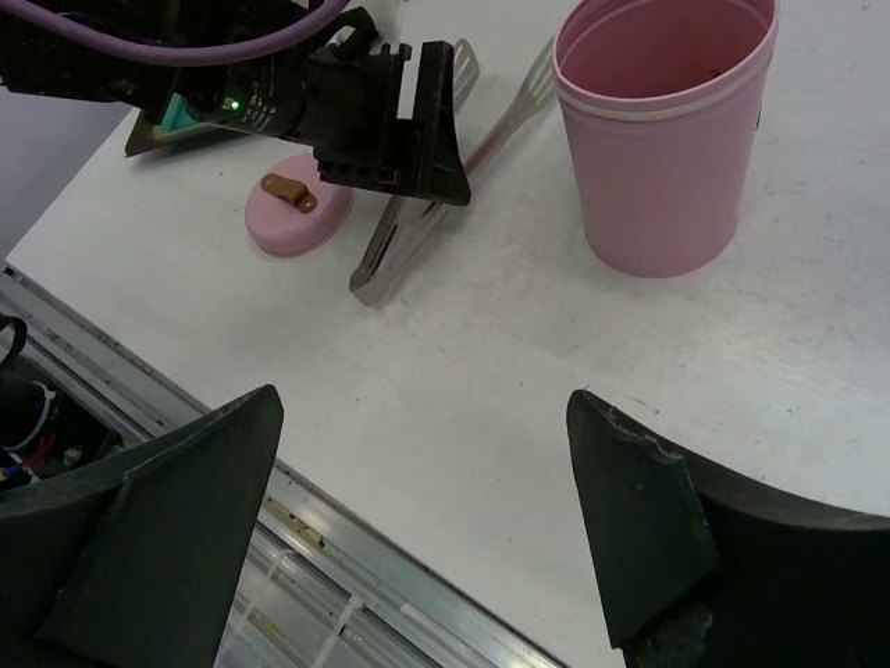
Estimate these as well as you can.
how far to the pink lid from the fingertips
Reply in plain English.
About 15.4in.
